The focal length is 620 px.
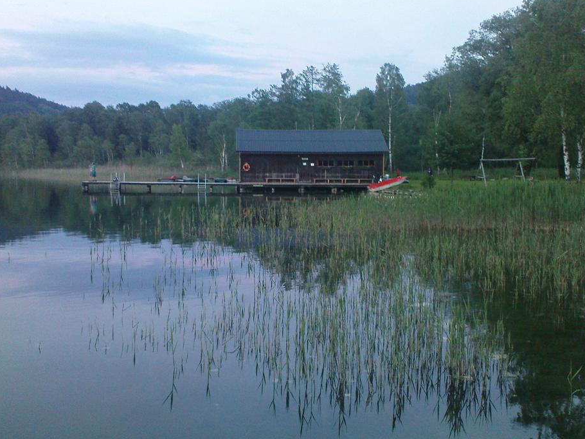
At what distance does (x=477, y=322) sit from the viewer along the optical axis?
7433 mm

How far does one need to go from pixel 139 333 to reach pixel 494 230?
10985 mm

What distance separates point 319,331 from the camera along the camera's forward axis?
8039mm

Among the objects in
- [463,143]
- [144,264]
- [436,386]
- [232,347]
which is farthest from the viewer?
[463,143]

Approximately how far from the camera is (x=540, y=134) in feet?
100

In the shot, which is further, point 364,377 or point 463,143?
point 463,143

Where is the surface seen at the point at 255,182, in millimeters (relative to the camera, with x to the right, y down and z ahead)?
(-2458, -2431, 41171)

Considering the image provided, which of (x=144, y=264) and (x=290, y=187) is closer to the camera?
(x=144, y=264)

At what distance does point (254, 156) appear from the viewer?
41.9 metres

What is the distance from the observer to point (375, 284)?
402 inches

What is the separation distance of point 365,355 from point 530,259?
6523 millimetres

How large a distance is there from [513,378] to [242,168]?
35.7 metres

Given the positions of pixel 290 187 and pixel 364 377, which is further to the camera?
pixel 290 187

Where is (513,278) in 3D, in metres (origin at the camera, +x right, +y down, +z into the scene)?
(4.19, 1.12, 11.80)

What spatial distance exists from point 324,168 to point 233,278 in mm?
29918

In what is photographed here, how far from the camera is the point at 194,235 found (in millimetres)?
18777

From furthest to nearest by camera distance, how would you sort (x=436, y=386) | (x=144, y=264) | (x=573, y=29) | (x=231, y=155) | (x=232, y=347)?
(x=231, y=155) → (x=573, y=29) → (x=144, y=264) → (x=232, y=347) → (x=436, y=386)

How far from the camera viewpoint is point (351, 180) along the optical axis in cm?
4149

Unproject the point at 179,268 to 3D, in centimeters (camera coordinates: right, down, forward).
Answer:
(-250, 108, 1362)

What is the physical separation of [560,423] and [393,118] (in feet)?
164

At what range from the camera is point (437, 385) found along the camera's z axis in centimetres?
679

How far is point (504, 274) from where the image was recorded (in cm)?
1194

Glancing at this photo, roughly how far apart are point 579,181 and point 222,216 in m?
14.6
